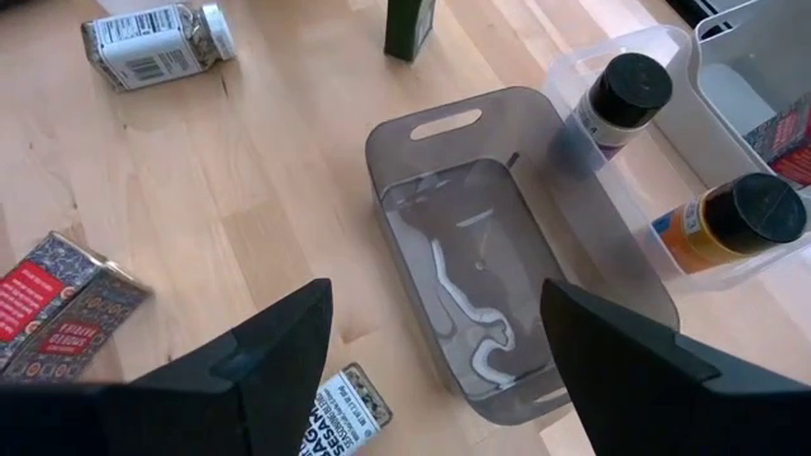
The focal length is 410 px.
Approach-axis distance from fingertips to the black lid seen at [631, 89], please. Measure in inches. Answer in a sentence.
The gripper's remaining advance to be level with the black lid seen at [631, 89] is 6.9 inches.
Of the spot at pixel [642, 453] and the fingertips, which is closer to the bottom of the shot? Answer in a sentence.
The spot at pixel [642, 453] is nearer the bottom of the shot than the fingertips.
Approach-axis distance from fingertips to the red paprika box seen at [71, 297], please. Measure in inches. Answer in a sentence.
The gripper's remaining advance to be level with the red paprika box seen at [71, 297] is 4.2 inches.
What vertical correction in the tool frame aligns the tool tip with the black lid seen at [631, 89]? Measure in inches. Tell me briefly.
Go 1.9 inches up.
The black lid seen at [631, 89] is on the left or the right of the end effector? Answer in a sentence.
The black lid seen at [631, 89] lies to the gripper's right.
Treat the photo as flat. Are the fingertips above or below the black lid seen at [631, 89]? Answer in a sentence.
In the photo, the fingertips are below the black lid seen at [631, 89].
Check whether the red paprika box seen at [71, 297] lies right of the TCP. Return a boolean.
false
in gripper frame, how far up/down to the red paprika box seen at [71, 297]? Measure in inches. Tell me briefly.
You'd move 2.4 inches down.
